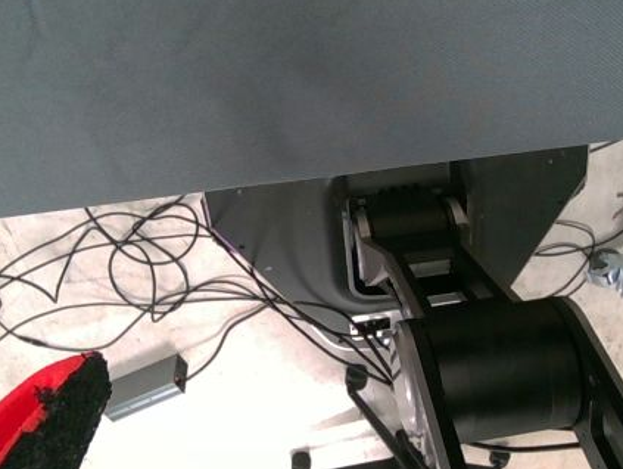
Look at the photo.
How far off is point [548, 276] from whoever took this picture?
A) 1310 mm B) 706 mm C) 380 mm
A)
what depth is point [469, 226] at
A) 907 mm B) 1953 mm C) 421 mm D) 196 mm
A)
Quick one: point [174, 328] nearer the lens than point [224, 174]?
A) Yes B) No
B)
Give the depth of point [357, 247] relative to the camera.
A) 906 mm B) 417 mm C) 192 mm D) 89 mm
A)
